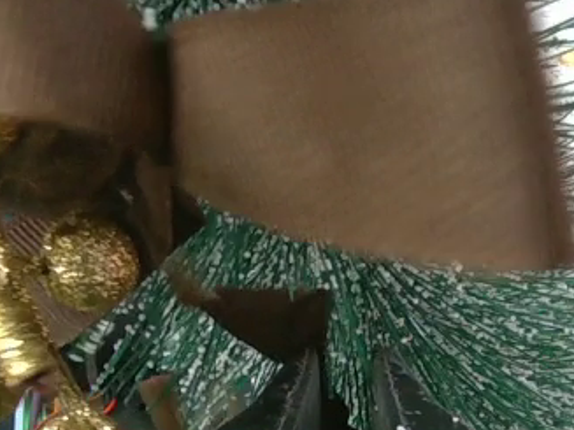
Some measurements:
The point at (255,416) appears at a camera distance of 0.100m.
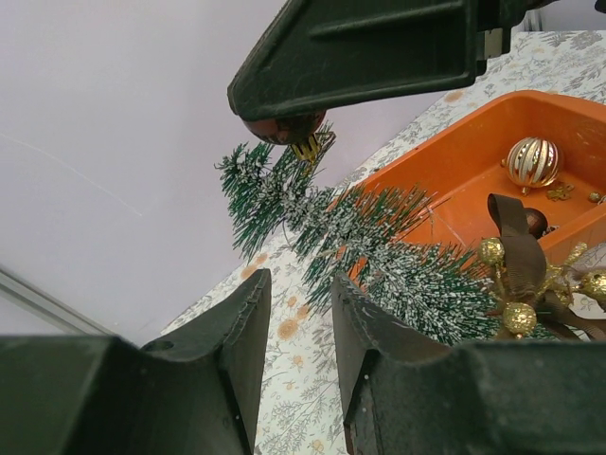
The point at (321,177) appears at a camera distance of 0.823m.
